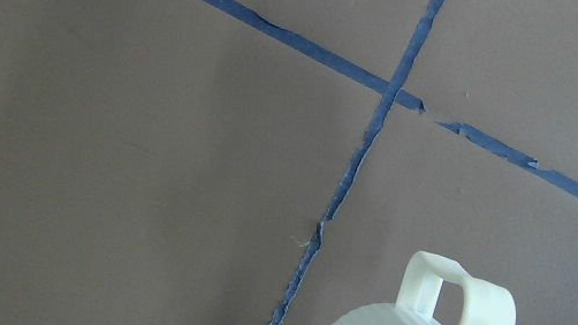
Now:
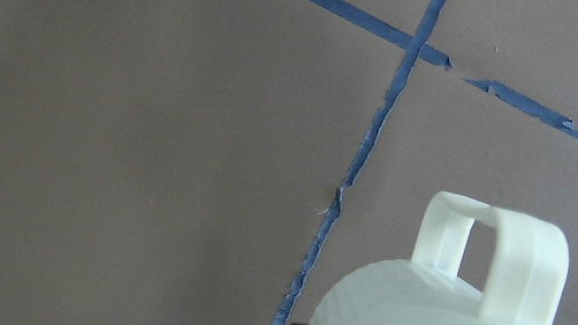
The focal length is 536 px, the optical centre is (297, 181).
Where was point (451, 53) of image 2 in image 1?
[425, 98]
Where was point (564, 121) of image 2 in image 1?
[530, 161]
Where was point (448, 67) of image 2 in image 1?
[422, 111]
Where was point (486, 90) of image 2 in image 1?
[457, 132]
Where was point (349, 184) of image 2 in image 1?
[329, 219]
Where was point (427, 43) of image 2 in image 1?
[403, 88]
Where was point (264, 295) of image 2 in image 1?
[248, 323]
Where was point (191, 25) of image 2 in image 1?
[183, 70]
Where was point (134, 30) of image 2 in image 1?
[128, 74]
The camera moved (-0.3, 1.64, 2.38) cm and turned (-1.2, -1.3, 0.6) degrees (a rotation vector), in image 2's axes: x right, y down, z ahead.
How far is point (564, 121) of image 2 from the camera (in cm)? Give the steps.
In image 1: (530, 161)
Lens distortion: small
Without the rotation = (530, 161) rotated by (1.2, 1.3, -0.6) degrees = (545, 147)
Parallax in y = 147 − 121 = 26 px
Pixels from centre = 147 − 181 = -34 px
Depth = (focal length × move down − pixels from centre × move ahead) / parallax = (536 × 1.64 − (-34) × 2.38) / 26 = (879.04 − (-80.92)) / 26 = 959.96 / 26 = 36.9 cm
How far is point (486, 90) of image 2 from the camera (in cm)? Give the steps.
In image 1: (457, 132)
Lens distortion: small
Without the rotation = (457, 132) rotated by (1.2, 1.3, -0.6) degrees = (470, 119)
Parallax in y = 119 − 90 = 29 px
Pixels from centre = 119 − 181 = -62 px
Depth = (focal length × move down − pixels from centre × move ahead) / parallax = (536 × 1.64 − (-62) × 2.38) / 29 = (879.04 − (-147.56)) / 29 = 1026.6 / 29 = 35.4 cm
